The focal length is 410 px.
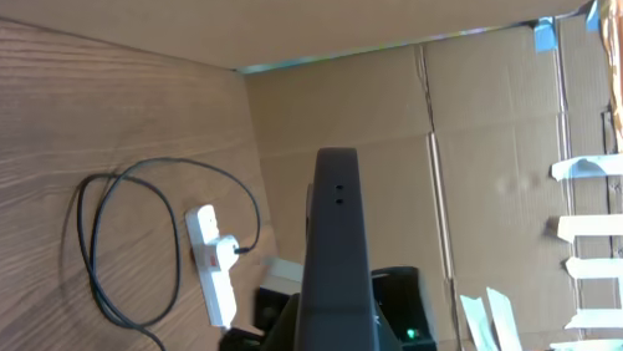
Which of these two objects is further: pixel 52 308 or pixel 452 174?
pixel 452 174

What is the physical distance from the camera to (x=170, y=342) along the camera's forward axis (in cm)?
58.8

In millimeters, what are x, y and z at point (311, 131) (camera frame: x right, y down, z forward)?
(2, -111, 1020)

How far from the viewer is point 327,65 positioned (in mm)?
980

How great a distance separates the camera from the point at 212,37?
617mm

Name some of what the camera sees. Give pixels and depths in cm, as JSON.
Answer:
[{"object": "dark slab", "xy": [338, 257], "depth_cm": 8.5}]

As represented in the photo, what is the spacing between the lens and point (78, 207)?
0.463 meters

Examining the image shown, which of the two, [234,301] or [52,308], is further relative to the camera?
[234,301]

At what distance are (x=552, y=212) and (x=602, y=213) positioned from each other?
0.370 feet

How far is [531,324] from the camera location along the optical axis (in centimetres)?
98.9

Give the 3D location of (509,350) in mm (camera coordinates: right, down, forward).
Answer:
(514, 454, 1013)

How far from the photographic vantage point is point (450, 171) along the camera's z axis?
0.962m

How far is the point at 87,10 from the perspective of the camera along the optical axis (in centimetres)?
43.3

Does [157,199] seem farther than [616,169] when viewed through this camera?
No

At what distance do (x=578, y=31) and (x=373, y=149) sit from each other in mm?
529

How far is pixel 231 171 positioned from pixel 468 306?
68.3 centimetres

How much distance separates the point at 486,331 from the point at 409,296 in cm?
86.2

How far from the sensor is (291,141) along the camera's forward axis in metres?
1.036
